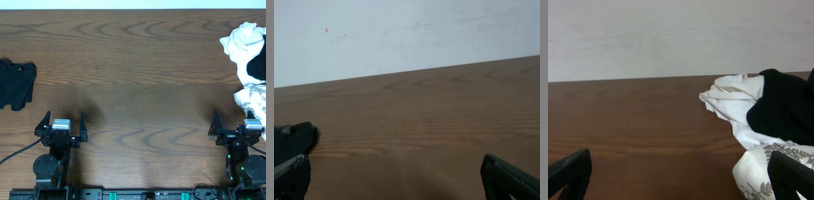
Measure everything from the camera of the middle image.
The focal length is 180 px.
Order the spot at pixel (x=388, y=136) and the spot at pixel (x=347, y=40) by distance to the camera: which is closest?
the spot at pixel (x=388, y=136)
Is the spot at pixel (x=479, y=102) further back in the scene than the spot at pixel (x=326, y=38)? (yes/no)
no
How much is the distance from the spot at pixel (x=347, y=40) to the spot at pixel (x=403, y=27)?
around 17.9 cm
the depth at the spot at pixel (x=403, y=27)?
around 54.9 cm
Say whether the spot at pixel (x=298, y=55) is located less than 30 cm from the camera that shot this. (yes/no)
no
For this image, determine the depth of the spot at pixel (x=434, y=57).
around 60.5 cm
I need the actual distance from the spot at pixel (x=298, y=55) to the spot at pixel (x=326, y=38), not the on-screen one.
around 11.7 cm
